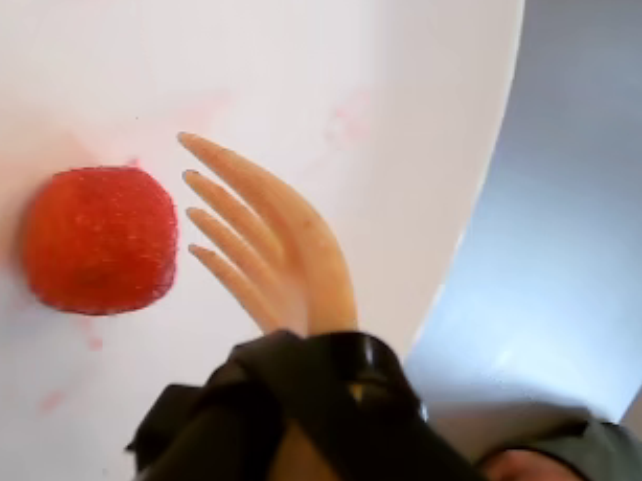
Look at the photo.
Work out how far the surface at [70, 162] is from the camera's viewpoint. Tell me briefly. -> The depth at the surface at [70, 162] is 18.0 centimetres.
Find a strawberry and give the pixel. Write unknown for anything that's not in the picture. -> [99, 239]
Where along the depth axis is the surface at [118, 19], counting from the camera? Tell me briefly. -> The surface at [118, 19] sits 17.5 centimetres from the camera.
